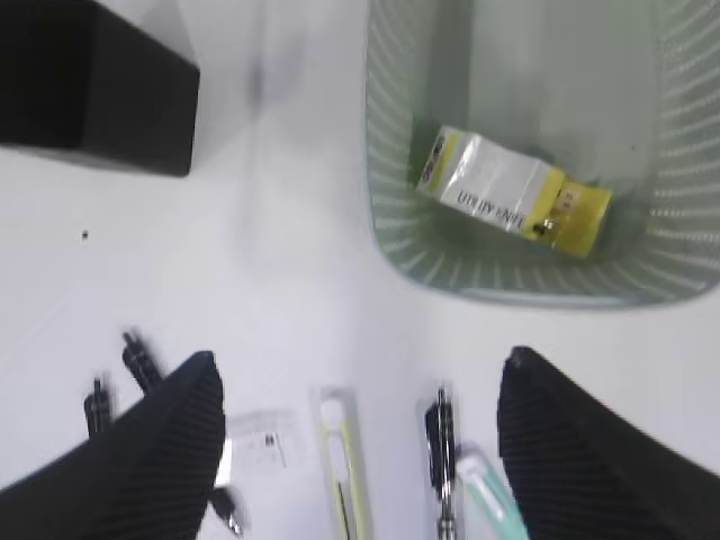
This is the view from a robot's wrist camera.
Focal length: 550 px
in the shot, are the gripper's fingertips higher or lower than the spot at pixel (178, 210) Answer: lower
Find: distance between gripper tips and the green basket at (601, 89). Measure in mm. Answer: roughly 250 millimetres
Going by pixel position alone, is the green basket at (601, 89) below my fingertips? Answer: no
